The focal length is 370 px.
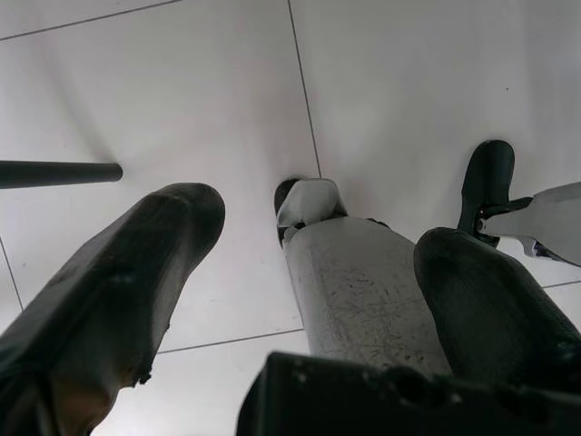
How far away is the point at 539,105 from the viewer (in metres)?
0.559

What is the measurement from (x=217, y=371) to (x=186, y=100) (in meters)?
0.453

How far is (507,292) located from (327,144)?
1.715 feet

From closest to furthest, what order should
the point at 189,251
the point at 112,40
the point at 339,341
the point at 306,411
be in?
the point at 306,411
the point at 189,251
the point at 339,341
the point at 112,40

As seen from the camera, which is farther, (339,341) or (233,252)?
(233,252)

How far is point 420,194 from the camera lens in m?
0.588

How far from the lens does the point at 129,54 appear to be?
0.556 metres

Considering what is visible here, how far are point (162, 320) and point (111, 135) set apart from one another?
0.591 meters

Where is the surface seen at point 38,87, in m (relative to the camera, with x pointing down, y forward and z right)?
(-0.200, 0.570, -0.400)

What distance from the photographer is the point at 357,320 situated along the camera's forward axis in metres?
0.120

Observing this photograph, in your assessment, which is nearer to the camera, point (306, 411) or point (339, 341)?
point (306, 411)

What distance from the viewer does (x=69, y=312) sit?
0.063 metres

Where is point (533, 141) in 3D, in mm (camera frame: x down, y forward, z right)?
(-116, 568, 366)

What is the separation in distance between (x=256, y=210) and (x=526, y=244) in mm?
377

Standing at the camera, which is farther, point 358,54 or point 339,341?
point 358,54

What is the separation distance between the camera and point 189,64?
559 mm

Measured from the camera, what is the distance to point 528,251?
1.472 ft

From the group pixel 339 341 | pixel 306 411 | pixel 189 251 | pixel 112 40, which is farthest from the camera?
pixel 112 40

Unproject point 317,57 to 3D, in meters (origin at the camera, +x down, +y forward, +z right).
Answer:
(-0.239, 0.556, 0.032)

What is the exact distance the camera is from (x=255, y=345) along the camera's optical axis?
62.7 cm

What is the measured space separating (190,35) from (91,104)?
0.187 meters

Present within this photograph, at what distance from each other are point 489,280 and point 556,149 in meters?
0.624

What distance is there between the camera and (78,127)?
582 millimetres
